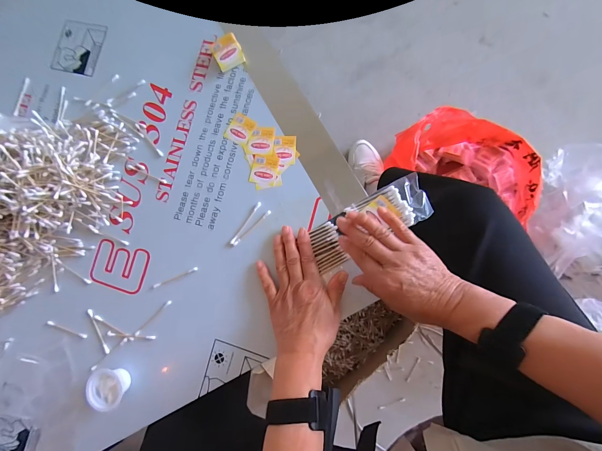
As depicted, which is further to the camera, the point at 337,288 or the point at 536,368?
the point at 337,288

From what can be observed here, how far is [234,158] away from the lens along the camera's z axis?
423 millimetres

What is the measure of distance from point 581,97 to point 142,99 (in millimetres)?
1110

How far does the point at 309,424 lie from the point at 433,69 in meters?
0.952

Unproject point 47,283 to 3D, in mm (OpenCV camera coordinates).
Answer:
(-404, 93, 444)

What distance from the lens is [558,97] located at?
80.2 centimetres

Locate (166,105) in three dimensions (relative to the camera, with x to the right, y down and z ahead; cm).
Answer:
(-21.7, -19.3, 44.9)

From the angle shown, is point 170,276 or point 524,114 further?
point 524,114

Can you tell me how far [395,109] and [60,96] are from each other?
79.4 cm

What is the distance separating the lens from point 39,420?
16.55 inches

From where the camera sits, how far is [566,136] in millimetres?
781

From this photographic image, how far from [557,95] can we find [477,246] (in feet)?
2.614

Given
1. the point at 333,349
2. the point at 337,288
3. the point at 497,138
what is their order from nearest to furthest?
the point at 337,288 → the point at 497,138 → the point at 333,349

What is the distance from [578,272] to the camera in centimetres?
61.6

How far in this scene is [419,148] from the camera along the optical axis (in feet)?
2.128

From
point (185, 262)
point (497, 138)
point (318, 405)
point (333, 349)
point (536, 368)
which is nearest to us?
point (536, 368)

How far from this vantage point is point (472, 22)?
2.674ft

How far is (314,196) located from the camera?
1.307 feet

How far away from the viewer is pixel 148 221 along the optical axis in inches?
17.01

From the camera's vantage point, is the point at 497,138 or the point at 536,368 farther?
the point at 497,138

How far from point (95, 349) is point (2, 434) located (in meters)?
0.196

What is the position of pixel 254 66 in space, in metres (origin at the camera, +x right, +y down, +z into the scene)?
(-0.072, -0.248, 0.434)

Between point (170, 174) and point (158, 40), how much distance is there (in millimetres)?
268
